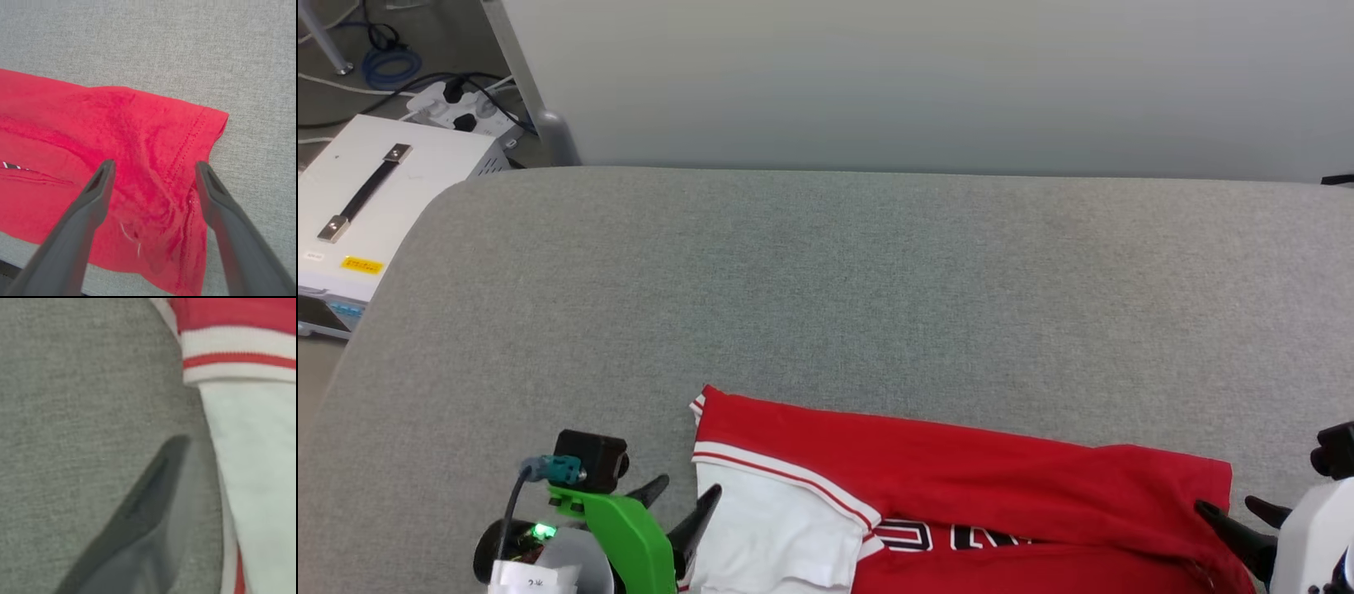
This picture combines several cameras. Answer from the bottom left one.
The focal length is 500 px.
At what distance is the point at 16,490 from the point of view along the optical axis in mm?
173

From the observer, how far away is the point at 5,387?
18.0 cm

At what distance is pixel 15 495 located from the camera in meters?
0.17

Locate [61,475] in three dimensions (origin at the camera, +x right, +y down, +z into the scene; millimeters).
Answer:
(-27, 9, 173)

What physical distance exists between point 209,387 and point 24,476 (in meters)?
0.07

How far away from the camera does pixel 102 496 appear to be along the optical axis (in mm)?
172

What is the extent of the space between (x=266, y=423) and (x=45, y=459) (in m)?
0.07

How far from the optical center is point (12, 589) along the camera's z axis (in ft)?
0.55

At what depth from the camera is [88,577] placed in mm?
75

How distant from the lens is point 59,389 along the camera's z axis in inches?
7.05

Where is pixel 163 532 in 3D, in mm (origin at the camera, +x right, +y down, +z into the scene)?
(3, 14, 83)

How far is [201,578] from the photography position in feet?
0.55

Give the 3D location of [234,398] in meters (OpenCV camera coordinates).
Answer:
(0.028, -0.015, 0.158)

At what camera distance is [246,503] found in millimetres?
157

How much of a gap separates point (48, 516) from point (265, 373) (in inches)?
3.28

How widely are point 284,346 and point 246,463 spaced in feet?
0.14
